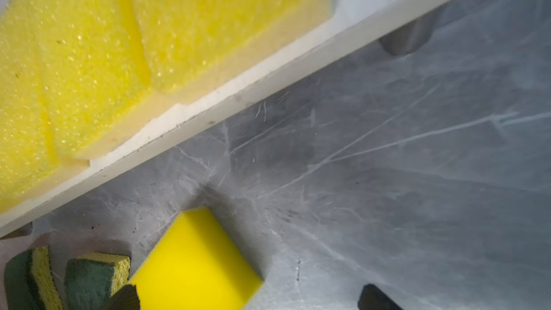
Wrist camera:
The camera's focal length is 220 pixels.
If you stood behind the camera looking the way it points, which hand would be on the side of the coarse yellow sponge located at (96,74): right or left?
left
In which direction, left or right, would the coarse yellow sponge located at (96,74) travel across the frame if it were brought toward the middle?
right
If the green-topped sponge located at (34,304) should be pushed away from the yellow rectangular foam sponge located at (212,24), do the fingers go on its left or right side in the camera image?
right
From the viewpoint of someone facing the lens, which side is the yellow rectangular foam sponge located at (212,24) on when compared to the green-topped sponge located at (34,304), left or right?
left
